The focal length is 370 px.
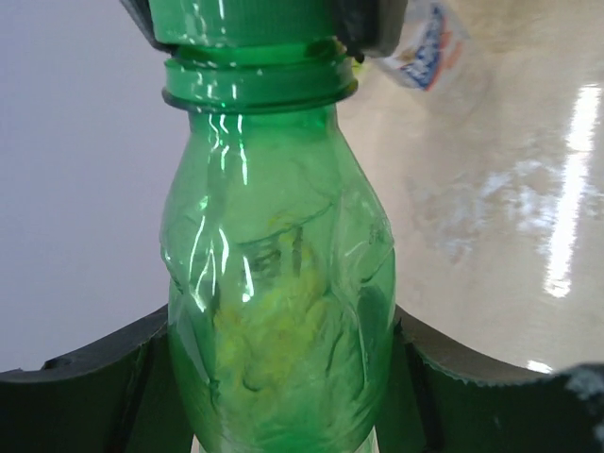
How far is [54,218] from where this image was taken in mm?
506

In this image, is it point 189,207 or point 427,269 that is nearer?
point 189,207

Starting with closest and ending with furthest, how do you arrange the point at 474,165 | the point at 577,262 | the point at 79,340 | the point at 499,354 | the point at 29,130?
the point at 577,262 → the point at 499,354 → the point at 474,165 → the point at 29,130 → the point at 79,340

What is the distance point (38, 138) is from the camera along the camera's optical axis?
484mm

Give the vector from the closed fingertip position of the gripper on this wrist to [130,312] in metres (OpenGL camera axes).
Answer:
(-0.279, -0.111, -0.444)

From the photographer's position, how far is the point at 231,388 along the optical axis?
0.220 feet

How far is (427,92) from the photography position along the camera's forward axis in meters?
0.345

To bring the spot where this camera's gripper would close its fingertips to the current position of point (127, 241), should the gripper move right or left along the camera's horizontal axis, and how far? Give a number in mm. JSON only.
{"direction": "left", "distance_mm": 276}

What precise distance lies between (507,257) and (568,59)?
18.9cm

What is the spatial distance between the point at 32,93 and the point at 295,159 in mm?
568

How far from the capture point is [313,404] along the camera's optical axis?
0.068m

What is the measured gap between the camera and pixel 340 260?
70 millimetres

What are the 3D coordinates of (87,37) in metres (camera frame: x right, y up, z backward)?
(-0.309, 0.269, -0.508)

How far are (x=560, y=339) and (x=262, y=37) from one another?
0.355 m

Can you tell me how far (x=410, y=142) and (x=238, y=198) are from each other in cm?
40.6

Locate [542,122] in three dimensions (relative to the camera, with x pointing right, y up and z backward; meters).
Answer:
(0.220, 0.101, -0.341)

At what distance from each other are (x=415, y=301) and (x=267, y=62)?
0.378 meters

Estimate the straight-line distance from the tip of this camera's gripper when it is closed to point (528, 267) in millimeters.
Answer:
277

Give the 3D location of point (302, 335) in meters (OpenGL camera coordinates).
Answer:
(-0.001, -0.019, -0.066)

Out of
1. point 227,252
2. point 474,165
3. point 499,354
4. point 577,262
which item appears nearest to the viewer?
point 227,252

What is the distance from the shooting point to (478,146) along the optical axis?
0.379m

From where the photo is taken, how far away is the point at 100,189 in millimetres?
541

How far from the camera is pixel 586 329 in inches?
11.64

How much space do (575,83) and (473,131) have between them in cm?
9.2

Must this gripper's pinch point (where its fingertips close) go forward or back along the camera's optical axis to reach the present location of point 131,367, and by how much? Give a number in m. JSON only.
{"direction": "back", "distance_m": 0.073}

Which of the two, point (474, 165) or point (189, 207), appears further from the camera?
point (474, 165)

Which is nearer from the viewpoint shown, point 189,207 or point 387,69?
point 189,207
